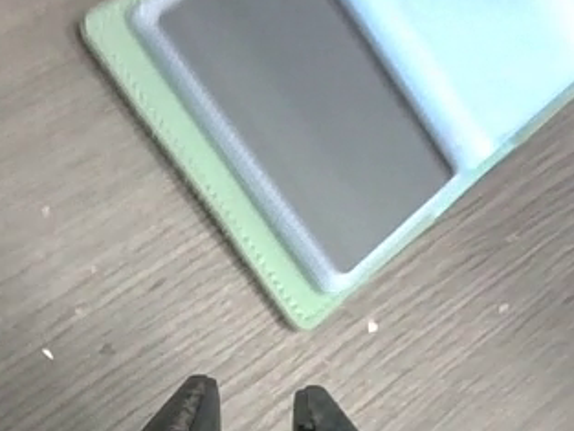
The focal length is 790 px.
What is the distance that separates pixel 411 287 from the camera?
24.6cm

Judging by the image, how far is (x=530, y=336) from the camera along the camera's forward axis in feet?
0.857

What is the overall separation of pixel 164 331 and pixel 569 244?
0.477 feet

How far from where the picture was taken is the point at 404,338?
0.793ft

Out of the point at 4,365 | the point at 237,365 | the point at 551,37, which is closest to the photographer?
the point at 4,365

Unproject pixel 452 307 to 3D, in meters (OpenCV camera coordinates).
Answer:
(0.052, 0.029, 0.251)

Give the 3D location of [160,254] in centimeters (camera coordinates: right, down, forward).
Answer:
(-3.4, 1.1, 21.5)

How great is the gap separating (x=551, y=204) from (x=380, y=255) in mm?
76

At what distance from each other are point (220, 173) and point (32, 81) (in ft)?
0.180

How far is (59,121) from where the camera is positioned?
8.27 inches

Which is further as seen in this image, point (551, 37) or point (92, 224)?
point (551, 37)

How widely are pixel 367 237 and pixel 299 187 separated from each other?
2.5 cm

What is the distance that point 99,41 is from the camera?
21.5 centimetres

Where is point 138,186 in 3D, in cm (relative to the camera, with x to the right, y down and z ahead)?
(-4.0, -0.7, 21.6)

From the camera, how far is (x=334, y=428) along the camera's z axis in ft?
0.365

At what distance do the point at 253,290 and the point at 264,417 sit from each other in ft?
0.118

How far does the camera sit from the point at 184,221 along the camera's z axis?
22.0cm

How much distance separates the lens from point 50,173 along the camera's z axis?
0.678 ft

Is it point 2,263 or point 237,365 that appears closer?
point 2,263

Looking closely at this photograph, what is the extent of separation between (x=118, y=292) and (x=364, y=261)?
0.232ft

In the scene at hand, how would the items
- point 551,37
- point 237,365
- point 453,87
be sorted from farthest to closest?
point 551,37
point 453,87
point 237,365

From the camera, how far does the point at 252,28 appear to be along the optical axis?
0.739 feet

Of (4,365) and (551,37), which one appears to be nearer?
(4,365)
